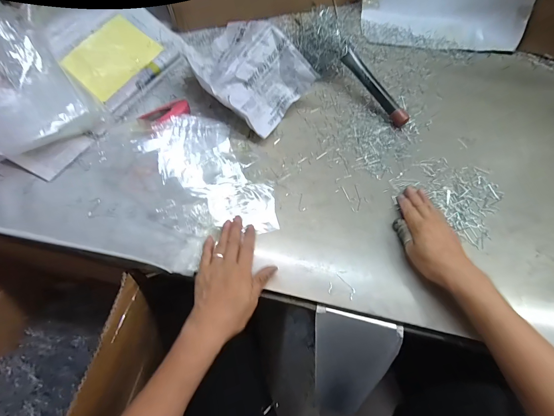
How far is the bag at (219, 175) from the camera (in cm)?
46.0
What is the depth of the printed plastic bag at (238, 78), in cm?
53.1
